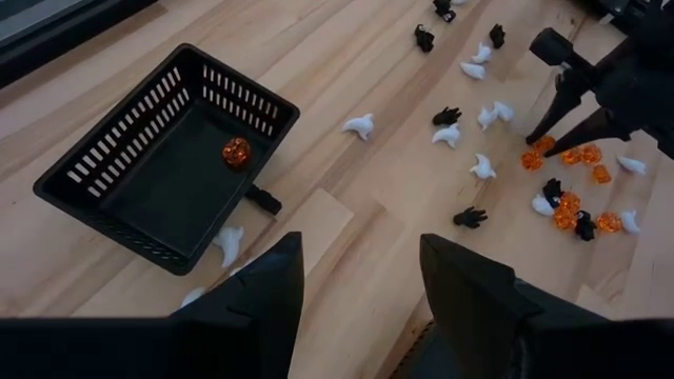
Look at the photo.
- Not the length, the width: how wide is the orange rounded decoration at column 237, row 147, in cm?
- ~2.4 centimetres
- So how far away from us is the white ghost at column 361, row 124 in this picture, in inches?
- ~13.6 inches
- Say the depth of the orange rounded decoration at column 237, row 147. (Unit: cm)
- ~30.0 centimetres
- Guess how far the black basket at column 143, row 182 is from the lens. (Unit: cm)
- ~28.3 centimetres
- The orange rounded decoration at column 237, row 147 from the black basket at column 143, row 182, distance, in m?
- ~0.082 metres
